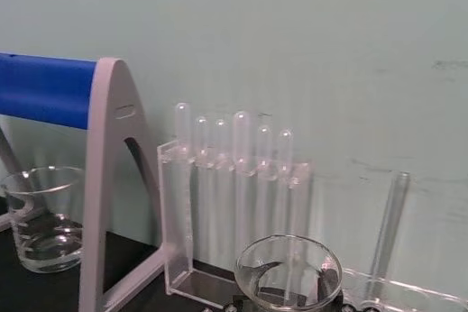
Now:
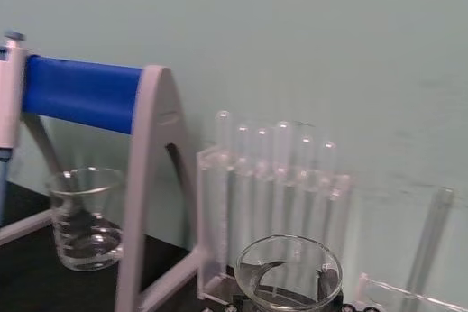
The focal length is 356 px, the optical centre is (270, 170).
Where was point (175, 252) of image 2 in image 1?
[141, 249]
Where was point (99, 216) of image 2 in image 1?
[63, 217]
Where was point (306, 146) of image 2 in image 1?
[264, 136]
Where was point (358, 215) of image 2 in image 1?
[321, 204]
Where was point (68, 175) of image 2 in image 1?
[26, 175]
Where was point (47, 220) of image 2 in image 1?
[6, 223]
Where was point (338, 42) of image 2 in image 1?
[293, 32]
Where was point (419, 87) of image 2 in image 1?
[373, 74]
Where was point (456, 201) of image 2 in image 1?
[413, 185]
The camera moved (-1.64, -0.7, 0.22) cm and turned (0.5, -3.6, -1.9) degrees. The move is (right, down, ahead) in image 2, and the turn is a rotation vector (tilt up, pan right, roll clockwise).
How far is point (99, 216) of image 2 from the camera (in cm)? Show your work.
Same point in image 1: (63, 217)
Lens distortion: small
Without the rotation = (63, 217) rotated by (-0.5, 3.6, 1.9) degrees = (90, 212)
Shift in x = 90 - 99 = -9 px, too small to triangulate
Depth by eye: about 45.1 cm
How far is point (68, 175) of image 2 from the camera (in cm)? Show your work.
Same point in image 1: (26, 175)
Lens distortion: small
Without the rotation = (26, 175) rotated by (-0.5, 3.6, 1.9) degrees = (57, 170)
Shift in x = 57 - 68 = -11 px
Pixels from centre = 57 - 270 = -213 px
Depth = (focal length * move right - pixels from centre * move ahead) / shift = (356 * (-1.64) - (-213) * 0.22) / (-11) = (-583.84 - (-46.86)) / (-11) = -536.98 / (-11) = 48.8 cm
